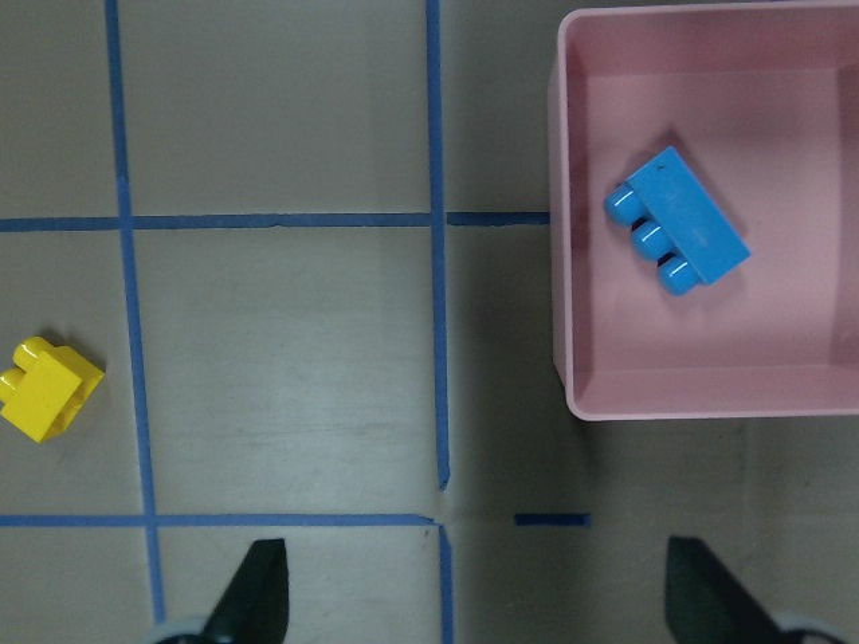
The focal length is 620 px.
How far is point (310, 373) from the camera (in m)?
0.499
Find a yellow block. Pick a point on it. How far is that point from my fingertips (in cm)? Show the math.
Where the fingertips would meet: pixel (481, 547), depth ~ 16.0 cm
Yellow block: pixel (46, 389), depth ~ 47.8 cm
Forward = object depth - fingertip depth = 47.8 - 16.0 = 31.8 cm
Right of the fingertips ~ -31.0 cm
Down from the fingertips ~ -0.7 cm
Straight-line distance = sqrt(forward**2 + right**2 + down**2) = sqrt(31.8**2 + (-31.0)**2 + (-0.7)**2) = 44.4 cm
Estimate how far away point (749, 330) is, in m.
0.480
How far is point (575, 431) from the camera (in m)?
0.499
